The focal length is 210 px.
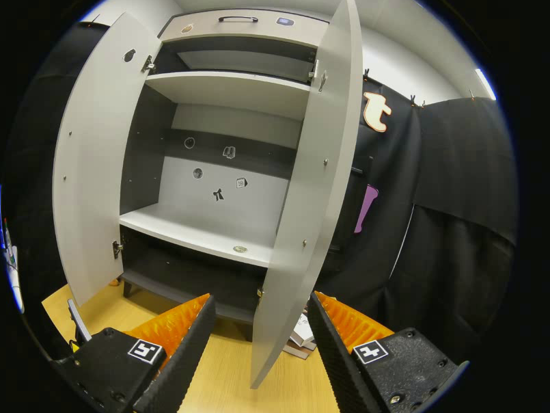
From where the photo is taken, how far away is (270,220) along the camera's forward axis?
2.474 feet

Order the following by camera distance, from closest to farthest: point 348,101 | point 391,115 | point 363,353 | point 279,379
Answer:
point 363,353 < point 348,101 < point 279,379 < point 391,115

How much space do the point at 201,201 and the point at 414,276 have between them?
1.10 metres

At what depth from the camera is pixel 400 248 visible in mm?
980

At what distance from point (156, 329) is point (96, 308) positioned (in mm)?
658

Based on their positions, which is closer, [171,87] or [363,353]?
[363,353]

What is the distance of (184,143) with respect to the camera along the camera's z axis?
0.69 metres

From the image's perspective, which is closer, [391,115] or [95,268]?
[95,268]

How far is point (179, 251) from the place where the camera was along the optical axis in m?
0.73

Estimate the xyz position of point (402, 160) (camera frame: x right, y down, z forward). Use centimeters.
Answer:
(68.1, -29.8, 90.8)

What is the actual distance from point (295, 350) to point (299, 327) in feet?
0.30

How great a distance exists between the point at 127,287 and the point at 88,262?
10.07 inches

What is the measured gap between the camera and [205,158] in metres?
0.71

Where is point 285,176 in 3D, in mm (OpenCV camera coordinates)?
(39, -121, 720)

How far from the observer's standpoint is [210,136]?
0.69 meters

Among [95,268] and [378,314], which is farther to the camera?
[378,314]

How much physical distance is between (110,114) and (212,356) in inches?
30.75

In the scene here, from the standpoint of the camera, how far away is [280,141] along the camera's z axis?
69.2cm

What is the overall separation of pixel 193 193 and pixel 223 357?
645 mm

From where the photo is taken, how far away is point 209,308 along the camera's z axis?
0.12 meters

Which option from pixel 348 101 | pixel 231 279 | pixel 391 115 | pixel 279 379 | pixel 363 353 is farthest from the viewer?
pixel 391 115

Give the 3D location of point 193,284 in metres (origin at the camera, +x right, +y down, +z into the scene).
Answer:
(-0.262, 0.282, 0.583)

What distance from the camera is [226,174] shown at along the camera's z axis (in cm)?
72.0
